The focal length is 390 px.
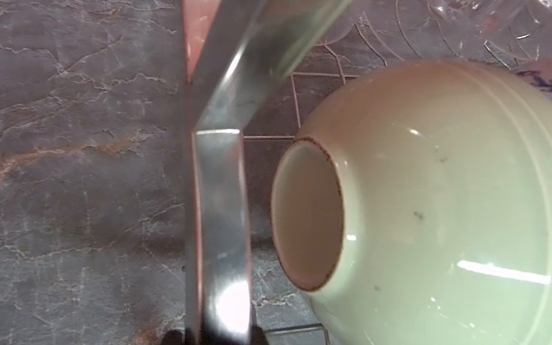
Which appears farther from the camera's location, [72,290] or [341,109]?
[72,290]

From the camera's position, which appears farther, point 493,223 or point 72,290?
point 72,290

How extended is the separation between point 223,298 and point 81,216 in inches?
6.22

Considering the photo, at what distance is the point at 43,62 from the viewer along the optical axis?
0.715 feet

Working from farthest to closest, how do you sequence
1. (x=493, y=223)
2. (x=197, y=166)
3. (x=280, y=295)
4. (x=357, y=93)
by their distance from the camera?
(x=280, y=295), (x=357, y=93), (x=493, y=223), (x=197, y=166)

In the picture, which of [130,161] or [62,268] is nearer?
[62,268]

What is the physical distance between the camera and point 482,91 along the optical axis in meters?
0.133

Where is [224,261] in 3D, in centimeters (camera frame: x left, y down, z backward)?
(1.1, 1.7, -8.3)

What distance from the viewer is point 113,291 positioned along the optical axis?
20.7 cm

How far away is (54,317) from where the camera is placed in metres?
0.193

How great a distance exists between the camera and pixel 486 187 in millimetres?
120

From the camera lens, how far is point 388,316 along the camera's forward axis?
0.127m

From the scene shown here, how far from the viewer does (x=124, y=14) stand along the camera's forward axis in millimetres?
247

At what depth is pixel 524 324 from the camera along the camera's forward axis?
124 mm

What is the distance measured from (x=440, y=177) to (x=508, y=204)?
1.8 centimetres

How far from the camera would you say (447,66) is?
0.143m

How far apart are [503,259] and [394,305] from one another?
30 mm

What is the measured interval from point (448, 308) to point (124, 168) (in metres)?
0.173

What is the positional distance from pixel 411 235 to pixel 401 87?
0.045m

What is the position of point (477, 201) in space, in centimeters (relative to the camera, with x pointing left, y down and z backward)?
(-5.3, 0.6, -12.0)

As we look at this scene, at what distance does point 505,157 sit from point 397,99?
32 millimetres

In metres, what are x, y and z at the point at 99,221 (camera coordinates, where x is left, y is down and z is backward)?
(0.098, 0.025, -0.211)

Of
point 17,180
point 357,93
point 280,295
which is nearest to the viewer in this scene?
point 357,93
